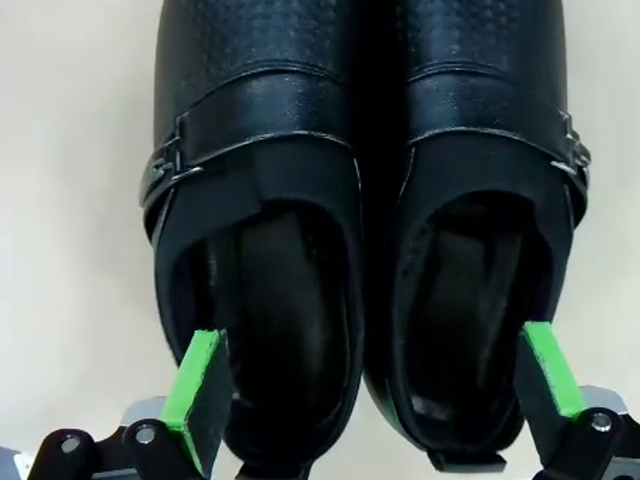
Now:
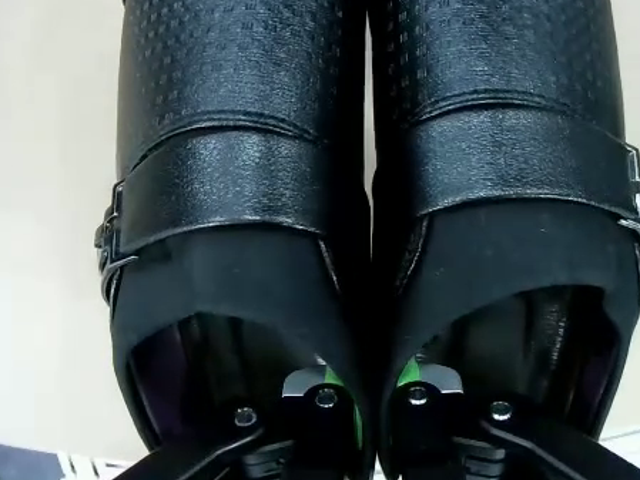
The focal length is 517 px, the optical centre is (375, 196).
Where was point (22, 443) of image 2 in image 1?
out of view
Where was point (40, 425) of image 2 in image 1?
[2, 422]
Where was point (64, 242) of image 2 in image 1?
[37, 233]
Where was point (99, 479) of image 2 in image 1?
hidden
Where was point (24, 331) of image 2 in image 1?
out of view
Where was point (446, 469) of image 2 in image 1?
on the gripper
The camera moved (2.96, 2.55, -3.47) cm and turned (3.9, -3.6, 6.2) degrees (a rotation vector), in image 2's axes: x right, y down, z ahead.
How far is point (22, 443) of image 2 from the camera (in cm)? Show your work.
In image 1: out of view, so can't triangulate
Estimated depth ~ 28.5 cm
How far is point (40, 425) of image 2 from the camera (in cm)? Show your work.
In image 1: (2, 422)
Lens distortion: too large to triangulate
Estimated depth ~ 28.5 cm
